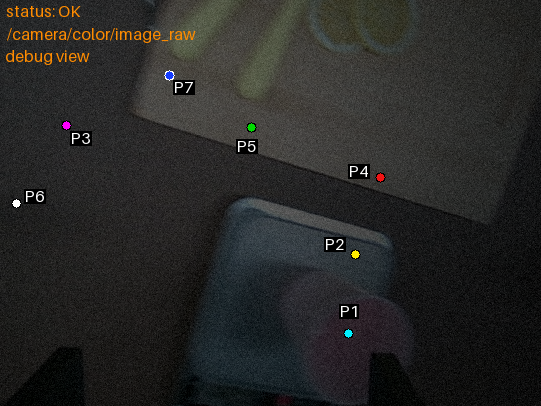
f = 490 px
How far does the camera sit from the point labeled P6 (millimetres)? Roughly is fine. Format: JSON {"estimate_mm": 365}
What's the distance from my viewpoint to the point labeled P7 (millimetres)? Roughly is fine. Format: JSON {"estimate_mm": 360}
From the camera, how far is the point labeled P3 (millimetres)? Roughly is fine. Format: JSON {"estimate_mm": 363}
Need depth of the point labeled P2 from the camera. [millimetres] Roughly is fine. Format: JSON {"estimate_mm": 399}
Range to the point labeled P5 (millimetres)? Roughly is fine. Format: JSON {"estimate_mm": 384}
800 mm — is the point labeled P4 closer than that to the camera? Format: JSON {"estimate": true}
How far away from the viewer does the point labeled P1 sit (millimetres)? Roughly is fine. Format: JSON {"estimate_mm": 316}
